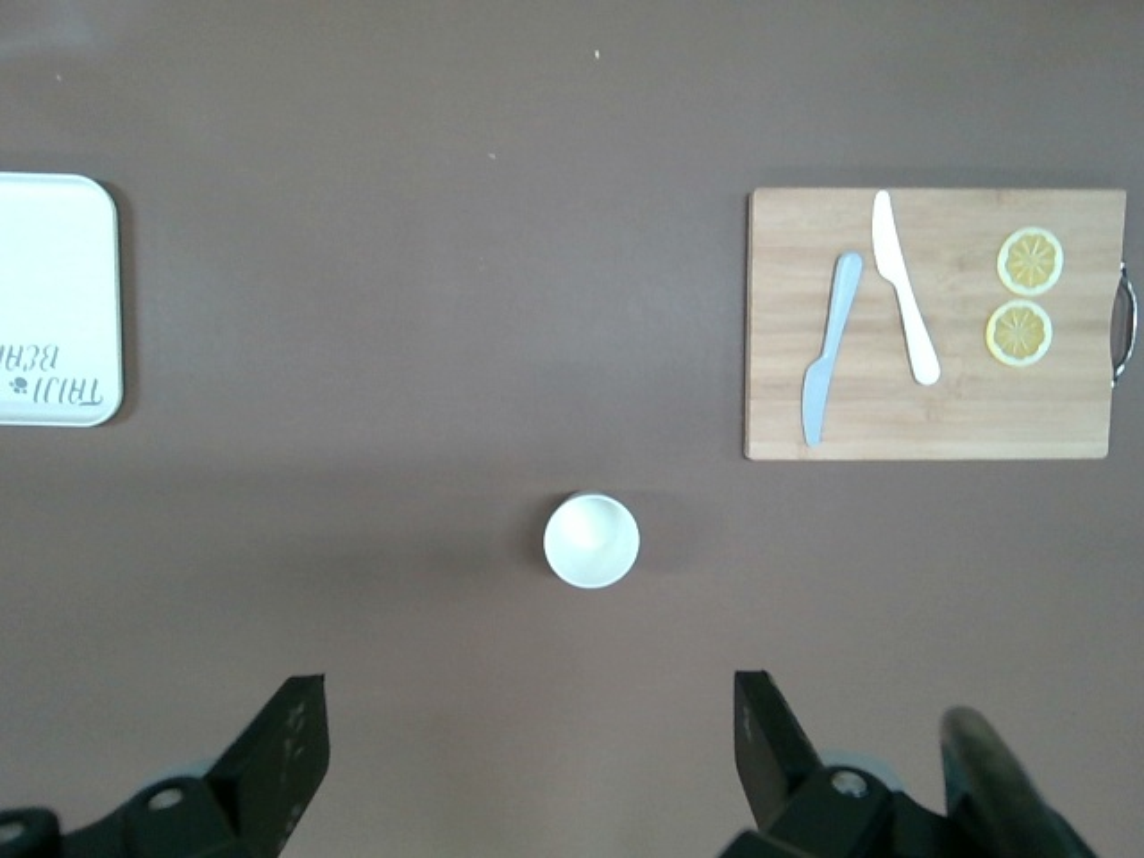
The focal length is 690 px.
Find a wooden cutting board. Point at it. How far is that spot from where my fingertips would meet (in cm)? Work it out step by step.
Where the fingertips would meet: pixel (530, 683), depth ≈ 16.4 cm
Wooden cutting board: pixel (987, 410), depth ≈ 62.0 cm
Ahead = object depth - fingertip depth = 62.0 - 16.4 = 45.6 cm
Right of the fingertips ≈ 38.2 cm
Down from the fingertips ≈ -7.9 cm
Distance = √(ahead² + right² + down²) = √(45.6² + 38.2² + (-7.9)²) = 60.0 cm
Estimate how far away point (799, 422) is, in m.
0.62
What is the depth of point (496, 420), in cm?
63.1
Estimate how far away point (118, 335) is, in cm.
61.8
